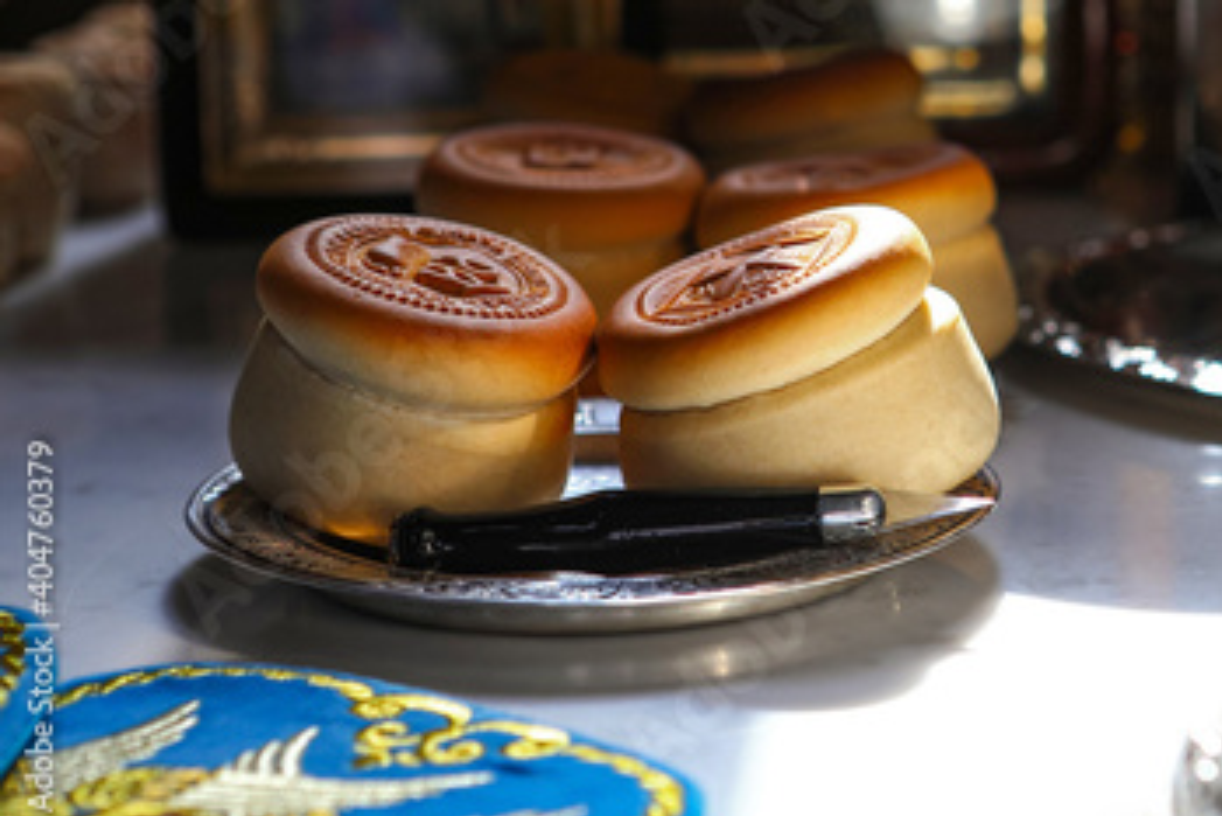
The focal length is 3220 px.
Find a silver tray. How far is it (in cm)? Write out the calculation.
Pixel: (551, 597)
Edges: (194, 534), (971, 527)
Apparent size = sqrt((971 - 194)^2 + (534 - 527)^2) = 777 px
Actual size ≈ 14.2 cm
Depth = focal length * actual size / apparent size = 3220 * 14.2 / 777 = 58.8 cm
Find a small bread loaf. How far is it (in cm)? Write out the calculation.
Pixel: (800, 362)
Edges: (603, 365), (982, 362)
Apparent size = sqrt((982 - 603)^2 + (365 - 362)^2) = 379 px
Actual size ≈ 7.4 cm
Depth = focal length * actual size / apparent size = 3220 * 7.4 / 379 = 62.9 cm
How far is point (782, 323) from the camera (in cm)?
61.5
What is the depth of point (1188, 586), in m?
0.636
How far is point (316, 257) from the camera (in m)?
0.629
